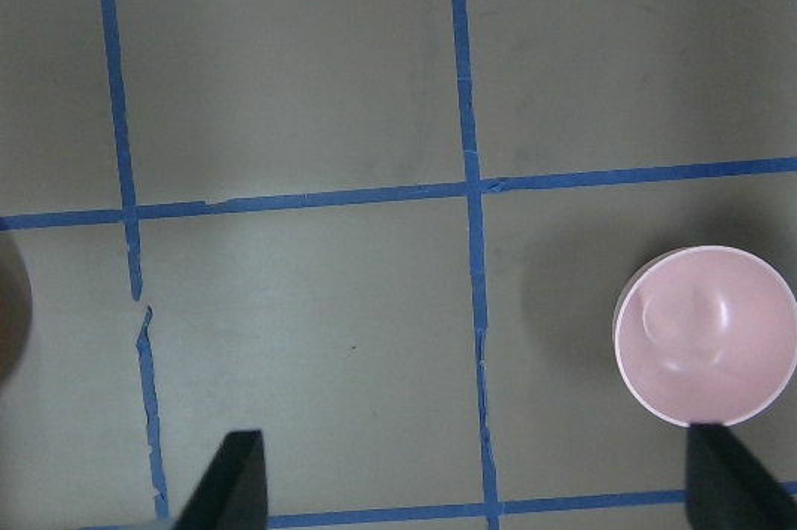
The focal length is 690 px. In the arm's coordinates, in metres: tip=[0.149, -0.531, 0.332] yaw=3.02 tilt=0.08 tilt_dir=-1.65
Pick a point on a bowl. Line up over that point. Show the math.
Bowl: at (706, 325)
Spot straight below the gripper: (443, 261)
Error right in the image: about 0.185 m
Error up in the image: about -0.049 m
Image right, in the arm's axes = (cos(yaw), sin(yaw)) = (cos(3.02), sin(3.02)) = (-0.993, 0.121)
Image up, in the arm's axes = (-sin(yaw), cos(yaw)) = (-0.121, -0.993)
Move = error right * image right + error up * image up = 0.185 * (-0.993, 0.121) + (-0.049) * (-0.121, -0.993) = (-0.178, 0.071) m
Goal = tip + move = (0.149, -0.531) + (-0.178, 0.071) = (-0.029, -0.460) m
Length of the move = sqrt((-0.178)^2 + 0.071^2) = 0.192 m
Lined up before moving (within 0.02 m)? 0.192 >= 0.02, so no
